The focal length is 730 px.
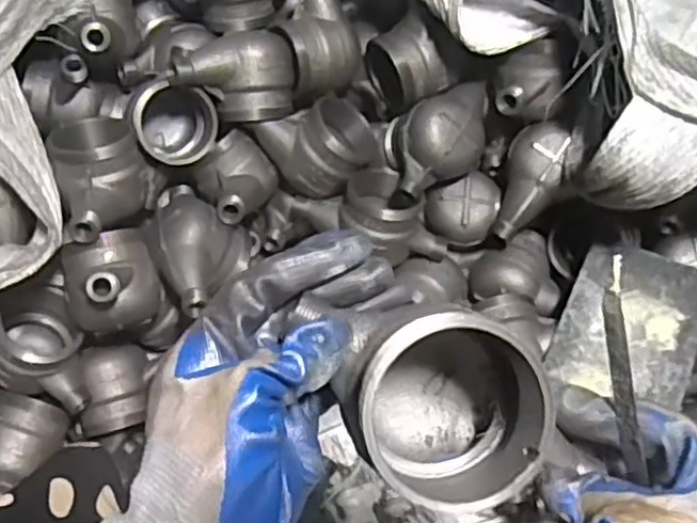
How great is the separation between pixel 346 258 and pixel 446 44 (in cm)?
44.6

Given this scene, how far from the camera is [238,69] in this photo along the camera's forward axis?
0.676 m

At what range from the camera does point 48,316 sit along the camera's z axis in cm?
68.6

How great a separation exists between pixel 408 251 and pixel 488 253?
0.093 meters

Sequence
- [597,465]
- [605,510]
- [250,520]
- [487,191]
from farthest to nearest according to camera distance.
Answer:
[487,191]
[597,465]
[605,510]
[250,520]

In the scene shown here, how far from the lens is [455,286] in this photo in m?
0.756

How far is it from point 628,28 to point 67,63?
1.659ft

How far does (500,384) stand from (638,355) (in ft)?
1.286

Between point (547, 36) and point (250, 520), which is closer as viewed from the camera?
point (250, 520)

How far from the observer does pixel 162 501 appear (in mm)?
267

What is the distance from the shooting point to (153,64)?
73.4 centimetres

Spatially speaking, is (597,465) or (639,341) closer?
(597,465)

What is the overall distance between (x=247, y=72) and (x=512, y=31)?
9.74 inches

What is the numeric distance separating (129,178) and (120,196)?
19 mm

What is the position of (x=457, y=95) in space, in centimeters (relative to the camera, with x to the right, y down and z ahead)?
(10.8, -16.4, 73.5)

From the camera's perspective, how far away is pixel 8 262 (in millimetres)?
574

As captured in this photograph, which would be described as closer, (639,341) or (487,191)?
(639,341)

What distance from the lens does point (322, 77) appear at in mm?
725

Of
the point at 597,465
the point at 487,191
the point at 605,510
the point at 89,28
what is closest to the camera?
the point at 605,510

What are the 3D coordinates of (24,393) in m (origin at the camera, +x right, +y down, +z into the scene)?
(-0.292, 0.119, 0.652)

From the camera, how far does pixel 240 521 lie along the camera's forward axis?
10.85 inches

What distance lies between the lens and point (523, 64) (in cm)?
69.9

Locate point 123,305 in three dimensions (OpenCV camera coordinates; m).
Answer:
(-0.196, 0.039, 0.632)
